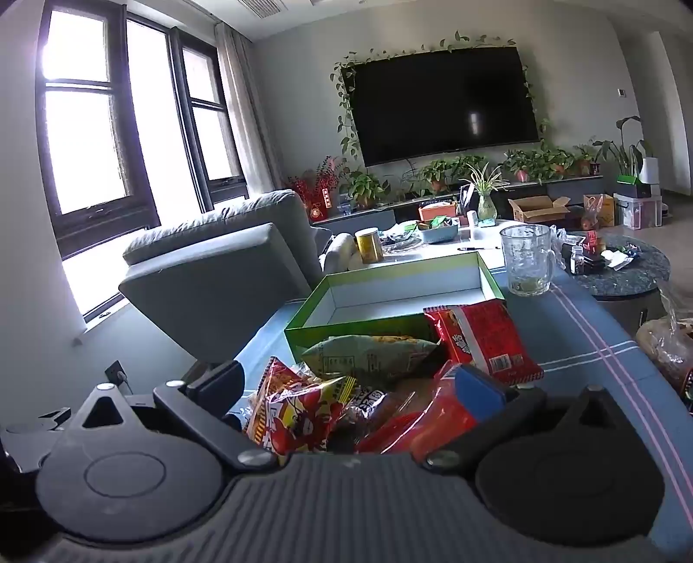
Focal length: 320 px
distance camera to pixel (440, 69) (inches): 84.8
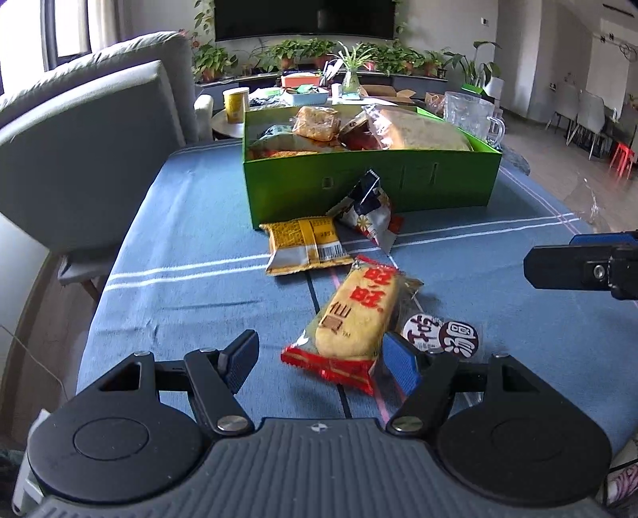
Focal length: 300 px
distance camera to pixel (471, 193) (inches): 11.7
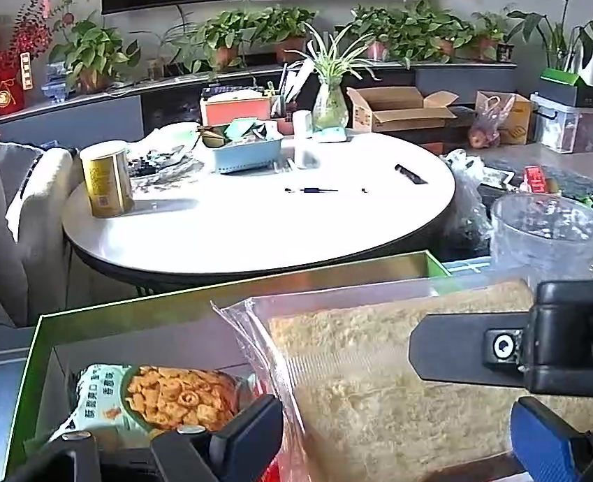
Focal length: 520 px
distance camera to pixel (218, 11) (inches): 91.0
